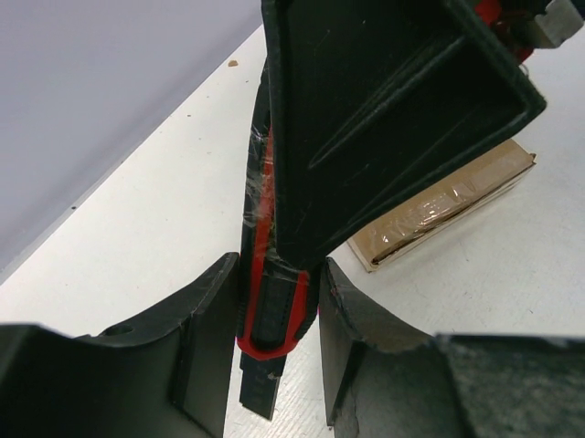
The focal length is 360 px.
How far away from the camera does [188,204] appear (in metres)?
0.429

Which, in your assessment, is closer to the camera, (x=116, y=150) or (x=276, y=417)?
(x=276, y=417)

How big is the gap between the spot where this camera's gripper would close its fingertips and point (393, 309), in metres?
0.229

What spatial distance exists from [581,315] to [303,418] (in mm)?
263

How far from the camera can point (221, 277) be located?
114 millimetres

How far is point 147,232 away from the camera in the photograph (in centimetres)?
42.2

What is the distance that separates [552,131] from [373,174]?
0.415m

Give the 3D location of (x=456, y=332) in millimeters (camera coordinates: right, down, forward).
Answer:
(152, 100, 326)

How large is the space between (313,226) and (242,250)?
0.040 metres

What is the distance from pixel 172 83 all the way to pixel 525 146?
46.0cm

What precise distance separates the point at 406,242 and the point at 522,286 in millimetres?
124

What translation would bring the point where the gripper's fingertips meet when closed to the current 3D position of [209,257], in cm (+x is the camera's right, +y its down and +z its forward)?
(-8.4, 2.1, 24.7)

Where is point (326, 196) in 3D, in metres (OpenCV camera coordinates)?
(0.010, -0.007, 0.100)

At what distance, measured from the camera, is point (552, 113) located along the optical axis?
404 millimetres

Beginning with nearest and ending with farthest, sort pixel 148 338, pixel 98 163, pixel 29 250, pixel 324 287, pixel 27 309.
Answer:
1. pixel 148 338
2. pixel 324 287
3. pixel 27 309
4. pixel 29 250
5. pixel 98 163

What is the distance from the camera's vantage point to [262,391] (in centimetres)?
15.9

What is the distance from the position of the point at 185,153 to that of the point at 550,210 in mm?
419

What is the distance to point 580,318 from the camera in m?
0.315

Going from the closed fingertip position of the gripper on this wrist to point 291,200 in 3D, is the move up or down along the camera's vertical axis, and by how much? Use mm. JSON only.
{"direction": "up", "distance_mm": 24}

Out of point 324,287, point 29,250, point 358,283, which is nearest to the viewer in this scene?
point 324,287

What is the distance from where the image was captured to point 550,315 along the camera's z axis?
1.049 ft

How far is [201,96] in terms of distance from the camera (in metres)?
0.500

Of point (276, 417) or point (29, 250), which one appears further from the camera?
point (29, 250)

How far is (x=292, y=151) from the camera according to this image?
96mm

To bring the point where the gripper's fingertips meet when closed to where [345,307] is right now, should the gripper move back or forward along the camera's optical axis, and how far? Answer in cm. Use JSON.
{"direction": "back", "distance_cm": 6.0}

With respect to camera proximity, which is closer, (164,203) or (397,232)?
(397,232)

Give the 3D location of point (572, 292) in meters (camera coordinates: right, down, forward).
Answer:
(0.258, 0.063, 0.324)
